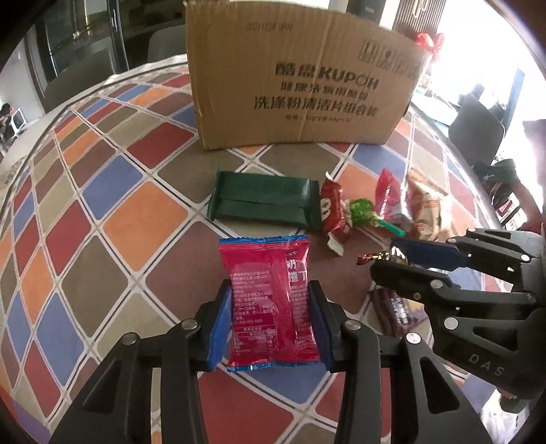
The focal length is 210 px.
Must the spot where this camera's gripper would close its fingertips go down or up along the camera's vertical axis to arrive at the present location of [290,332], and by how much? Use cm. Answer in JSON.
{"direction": "down", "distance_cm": 1.9}

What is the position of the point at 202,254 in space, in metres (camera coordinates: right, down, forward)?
(-0.050, 0.016, 0.149)

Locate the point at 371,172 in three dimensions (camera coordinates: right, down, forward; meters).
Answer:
(0.113, -0.067, 0.208)

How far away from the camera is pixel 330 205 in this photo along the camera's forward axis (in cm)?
15.4

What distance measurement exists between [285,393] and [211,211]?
0.140m

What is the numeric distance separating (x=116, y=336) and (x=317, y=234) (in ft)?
0.587

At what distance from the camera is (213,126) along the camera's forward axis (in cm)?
17.0

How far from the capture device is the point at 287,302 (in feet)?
0.361

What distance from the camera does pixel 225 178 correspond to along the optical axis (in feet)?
0.555

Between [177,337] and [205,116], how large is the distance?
0.555 ft

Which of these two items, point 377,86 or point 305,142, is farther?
point 305,142

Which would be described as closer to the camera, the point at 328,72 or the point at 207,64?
the point at 207,64

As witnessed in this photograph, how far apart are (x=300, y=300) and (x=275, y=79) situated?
0.540 ft

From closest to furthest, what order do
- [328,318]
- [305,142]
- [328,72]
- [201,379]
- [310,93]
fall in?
[328,318]
[201,379]
[328,72]
[310,93]
[305,142]

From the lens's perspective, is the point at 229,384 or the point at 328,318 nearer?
the point at 328,318

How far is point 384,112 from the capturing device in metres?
0.180

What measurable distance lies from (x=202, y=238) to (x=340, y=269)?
10.8cm

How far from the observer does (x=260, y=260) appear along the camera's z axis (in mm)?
120

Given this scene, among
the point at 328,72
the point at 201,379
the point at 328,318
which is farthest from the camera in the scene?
the point at 328,72

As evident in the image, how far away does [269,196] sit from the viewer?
0.167 meters

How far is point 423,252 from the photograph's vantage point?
0.116m

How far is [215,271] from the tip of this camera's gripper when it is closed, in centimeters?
4.2

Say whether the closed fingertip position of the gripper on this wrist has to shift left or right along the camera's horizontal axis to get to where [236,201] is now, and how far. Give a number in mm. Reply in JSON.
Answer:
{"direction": "left", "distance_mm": 26}

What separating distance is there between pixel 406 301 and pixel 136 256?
0.711ft

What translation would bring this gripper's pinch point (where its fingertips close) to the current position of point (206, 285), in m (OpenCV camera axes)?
(-0.045, 0.002, 0.008)

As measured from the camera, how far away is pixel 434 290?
0.253 ft

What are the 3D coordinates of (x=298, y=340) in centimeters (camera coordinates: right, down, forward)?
(1.5, 6.0, 10.4)
